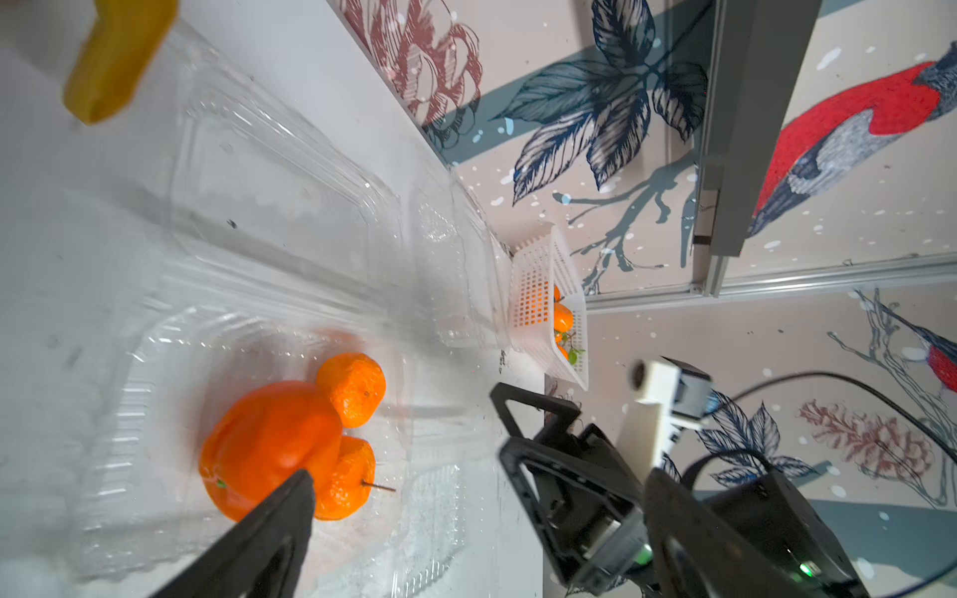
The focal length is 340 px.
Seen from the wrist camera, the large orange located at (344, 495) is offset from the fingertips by 100 millimeters left.
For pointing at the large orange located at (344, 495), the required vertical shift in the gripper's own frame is down.
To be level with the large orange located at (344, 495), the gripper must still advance 99 millimeters.
